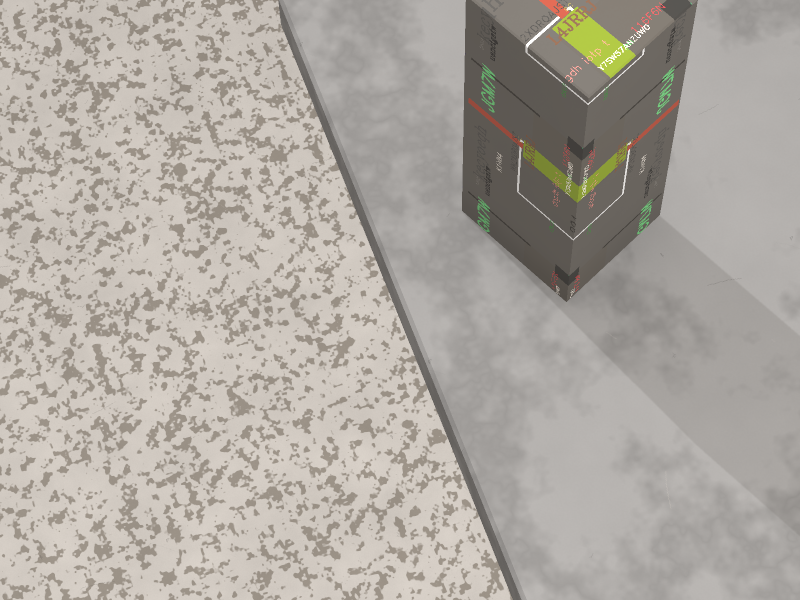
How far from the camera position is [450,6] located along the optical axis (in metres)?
1.28

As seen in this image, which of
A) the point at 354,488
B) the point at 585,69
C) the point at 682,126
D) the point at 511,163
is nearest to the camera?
the point at 585,69

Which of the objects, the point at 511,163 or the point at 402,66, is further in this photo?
the point at 402,66

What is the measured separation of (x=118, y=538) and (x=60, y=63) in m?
0.45

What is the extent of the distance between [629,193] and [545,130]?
94mm

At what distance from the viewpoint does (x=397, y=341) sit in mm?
2038

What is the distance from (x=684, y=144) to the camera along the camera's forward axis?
1245mm

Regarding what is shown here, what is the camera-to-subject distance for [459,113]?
1254 millimetres

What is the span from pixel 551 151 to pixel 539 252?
0.341 feet

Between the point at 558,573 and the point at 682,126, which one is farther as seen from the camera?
the point at 682,126

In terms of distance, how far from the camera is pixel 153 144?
6.958 feet

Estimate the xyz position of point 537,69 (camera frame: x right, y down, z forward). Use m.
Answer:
(0.058, -0.098, 1.046)

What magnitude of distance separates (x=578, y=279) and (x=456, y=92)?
0.13 metres

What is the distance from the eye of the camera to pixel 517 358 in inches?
47.06

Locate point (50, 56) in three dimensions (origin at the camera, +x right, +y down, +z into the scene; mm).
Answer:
(-307, -214, 2160)

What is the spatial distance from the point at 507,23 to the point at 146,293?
1056mm

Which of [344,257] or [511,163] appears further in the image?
[344,257]

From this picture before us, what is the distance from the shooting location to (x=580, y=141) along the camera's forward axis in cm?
106.3

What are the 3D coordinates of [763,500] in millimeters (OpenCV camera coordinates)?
(172, 95, 1162)

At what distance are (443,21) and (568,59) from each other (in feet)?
0.83

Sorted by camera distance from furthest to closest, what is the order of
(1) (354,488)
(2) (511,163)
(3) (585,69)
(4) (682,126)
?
(1) (354,488) > (4) (682,126) > (2) (511,163) > (3) (585,69)

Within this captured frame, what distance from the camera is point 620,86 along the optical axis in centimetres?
104.7

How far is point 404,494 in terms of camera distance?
1.98m
